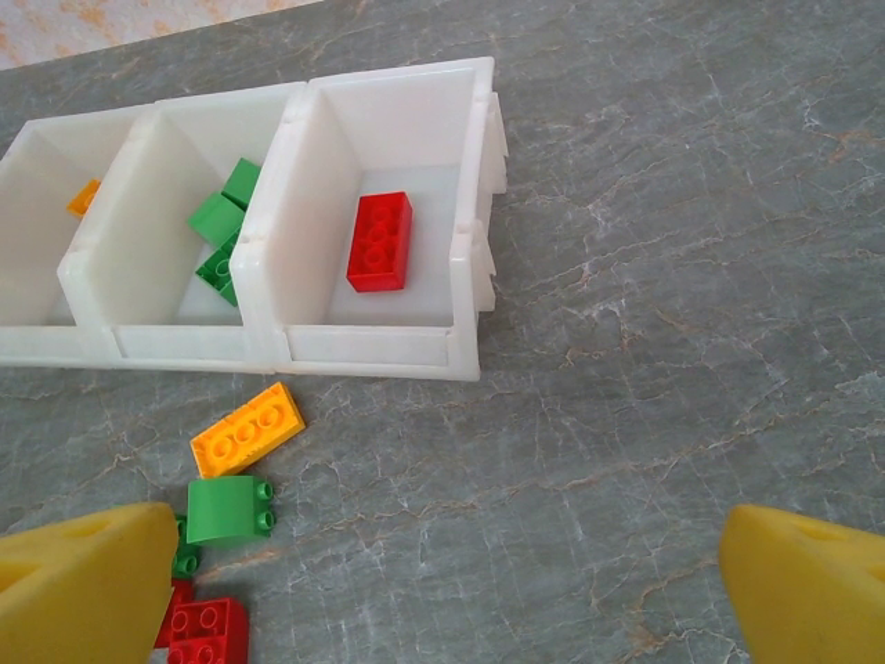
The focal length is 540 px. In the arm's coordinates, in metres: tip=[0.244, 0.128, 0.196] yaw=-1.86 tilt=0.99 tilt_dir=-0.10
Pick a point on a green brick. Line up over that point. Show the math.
Green brick: at (228, 508)
Going straight down, the gripper lands at: (558, 589)
Offset right in the picture: about -0.164 m
Offset up in the picture: about 0.039 m
Picture right, in the arm's axes = (cos(yaw), sin(yaw)) = (cos(-1.86), sin(-1.86)) = (-0.285, -0.958)
Picture up, in the arm's axes = (-sin(yaw), cos(yaw)) = (0.958, -0.285)
Move = offset right * picture right + offset up * picture up = -0.164 * (-0.285, -0.958) + 0.039 * (0.958, -0.285) = (0.084, 0.146) m
Target = tip + move = (0.244, 0.128) + (0.084, 0.146) = (0.328, 0.274) m
Distance to move = sqrt(0.084^2 + 0.146^2) = 0.168 m
Lined up to begin with (within 0.02 m)? 0.168 >= 0.02, so no
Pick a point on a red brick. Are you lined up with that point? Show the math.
Red brick: at (209, 630)
Going straight down, the gripper lands at: (558, 589)
Offset right in the picture: about -0.167 m
Offset up in the picture: about -0.017 m
Picture right, in the arm's axes = (cos(yaw), sin(yaw)) = (cos(-1.86), sin(-1.86)) = (-0.285, -0.958)
Picture up, in the arm's axes = (-sin(yaw), cos(yaw)) = (0.958, -0.285)
Move = offset right * picture right + offset up * picture up = -0.167 * (-0.285, -0.958) + (-0.017) * (0.958, -0.285) = (0.031, 0.165) m
Target = tip + move = (0.244, 0.128) + (0.031, 0.165) = (0.275, 0.293) m
Distance to move = sqrt(0.031^2 + 0.165^2) = 0.168 m
Lined up (within 0.02 m)? 0.168 >= 0.02, so no
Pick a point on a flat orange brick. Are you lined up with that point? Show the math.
Flat orange brick: at (248, 428)
Going straight down, the gripper lands at: (558, 589)
Offset right in the picture: about -0.170 m
Offset up in the picture: about 0.087 m
Picture right, in the arm's axes = (cos(yaw), sin(yaw)) = (cos(-1.86), sin(-1.86)) = (-0.285, -0.958)
Picture up, in the arm's axes = (-sin(yaw), cos(yaw)) = (0.958, -0.285)
Move = offset right * picture right + offset up * picture up = -0.170 * (-0.285, -0.958) + 0.087 * (0.958, -0.285) = (0.132, 0.138) m
Target = tip + move = (0.244, 0.128) + (0.132, 0.138) = (0.376, 0.266) m
Distance to move = sqrt(0.132^2 + 0.138^2) = 0.191 m
Lined up (within 0.02 m)? 0.191 >= 0.02, so no
